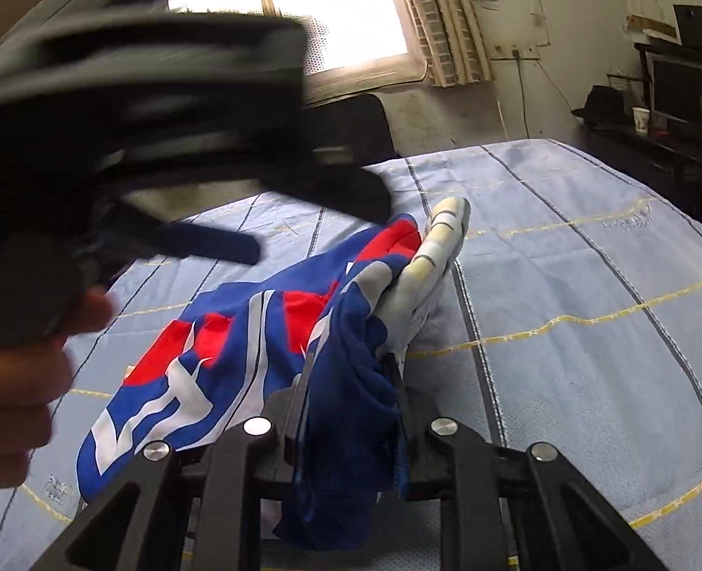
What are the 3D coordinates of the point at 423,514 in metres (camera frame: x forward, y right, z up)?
(0.137, 0.037, -0.117)

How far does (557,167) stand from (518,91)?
981 millimetres

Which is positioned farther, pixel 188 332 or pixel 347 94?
pixel 347 94

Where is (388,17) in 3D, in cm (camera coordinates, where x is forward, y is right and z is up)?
(104.7, 16.0, 112.3)

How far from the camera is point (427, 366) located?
220 millimetres

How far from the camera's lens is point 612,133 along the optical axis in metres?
0.887

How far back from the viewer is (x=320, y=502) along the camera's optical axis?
9.3cm

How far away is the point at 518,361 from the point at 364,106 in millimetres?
1262

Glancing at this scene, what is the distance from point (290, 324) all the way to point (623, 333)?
0.249 metres

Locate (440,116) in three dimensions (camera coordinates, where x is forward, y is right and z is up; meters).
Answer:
(1.219, 0.376, 0.704)

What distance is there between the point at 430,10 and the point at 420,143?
0.584 metres

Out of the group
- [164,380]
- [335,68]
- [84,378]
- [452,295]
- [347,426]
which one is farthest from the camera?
[335,68]

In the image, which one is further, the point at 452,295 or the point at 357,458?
the point at 452,295

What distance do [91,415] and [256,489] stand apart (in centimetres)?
34.1

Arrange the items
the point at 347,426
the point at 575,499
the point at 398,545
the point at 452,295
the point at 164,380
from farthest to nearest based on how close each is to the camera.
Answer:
the point at 452,295
the point at 164,380
the point at 398,545
the point at 347,426
the point at 575,499

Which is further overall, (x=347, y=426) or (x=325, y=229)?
(x=325, y=229)

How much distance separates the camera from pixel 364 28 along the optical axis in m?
1.077

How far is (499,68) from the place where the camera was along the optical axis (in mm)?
1070

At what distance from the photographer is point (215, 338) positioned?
249 millimetres

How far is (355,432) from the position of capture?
0.297 ft

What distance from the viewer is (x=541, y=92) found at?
109.2cm

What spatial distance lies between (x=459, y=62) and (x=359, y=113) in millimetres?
453

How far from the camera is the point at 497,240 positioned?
32.4cm
